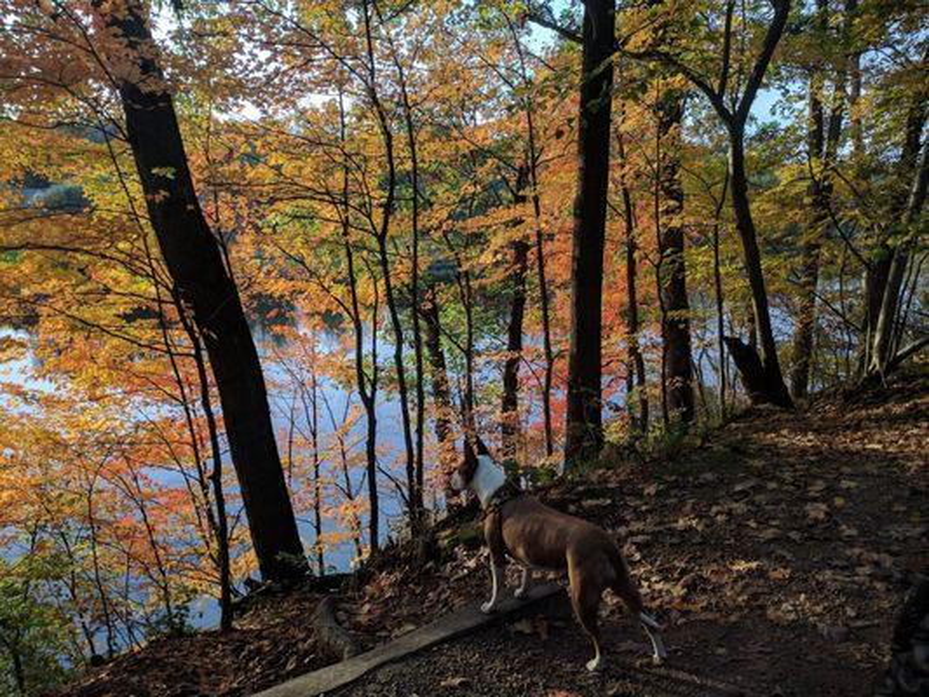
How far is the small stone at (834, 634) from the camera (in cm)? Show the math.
Endpoints: (819, 630), (848, 630)
Actual span ~ 16.4 cm
Span in the image = 848 - 819 = 29 px
Focal length ~ 570 px
Depth = focal length * actual span / span in the image = 570 * 16.4 / 29 = 322.3 cm
